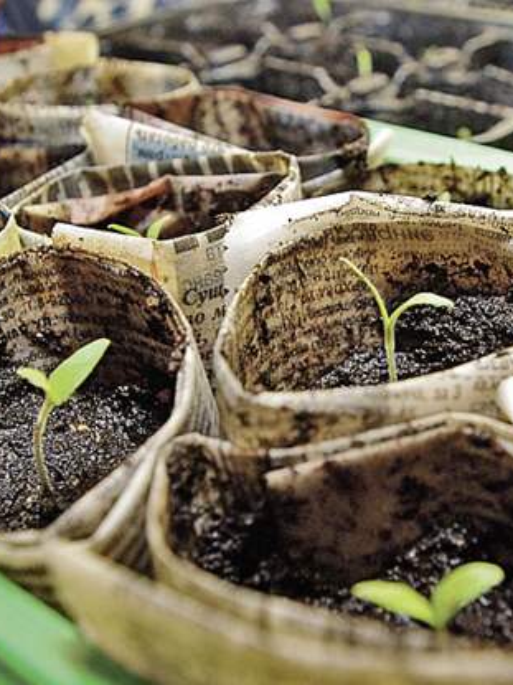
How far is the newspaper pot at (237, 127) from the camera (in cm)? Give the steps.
Edges: (125, 104), (367, 161)
True size ≈ 7.7 cm
Size in pixels = √((367 − 125)² + (161 − 104)²) = 249 px
Focal length ≈ 1110 px
Depth = focal length × true size / size in pixels = 1110 × 7.7 / 249 = 34.3 cm
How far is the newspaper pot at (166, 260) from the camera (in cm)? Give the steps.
Edges: (12, 205), (211, 348)
True size ≈ 6.0 cm
Size in pixels = √((211 − 12)² + (348 − 205)²) = 245 px
Depth = focal length × true size / size in pixels = 1110 × 6.0 / 245 = 27.2 cm
